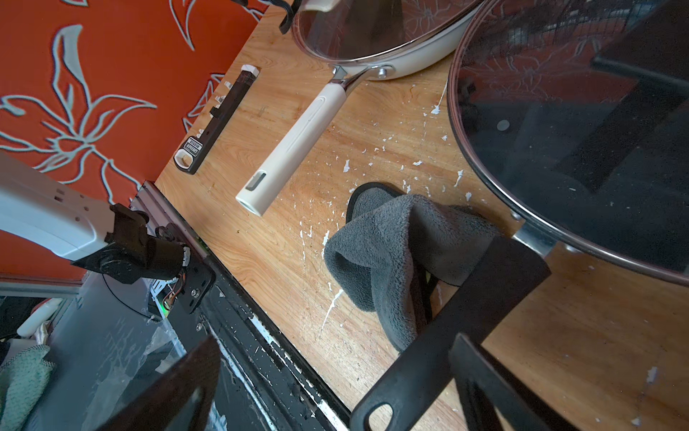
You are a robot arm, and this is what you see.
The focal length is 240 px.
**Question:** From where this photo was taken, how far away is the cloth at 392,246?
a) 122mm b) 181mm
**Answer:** b

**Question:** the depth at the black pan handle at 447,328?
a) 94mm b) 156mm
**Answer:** b

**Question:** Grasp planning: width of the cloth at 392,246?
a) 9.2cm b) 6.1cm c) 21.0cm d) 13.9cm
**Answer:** d

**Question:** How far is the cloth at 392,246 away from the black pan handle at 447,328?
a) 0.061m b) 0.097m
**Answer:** a

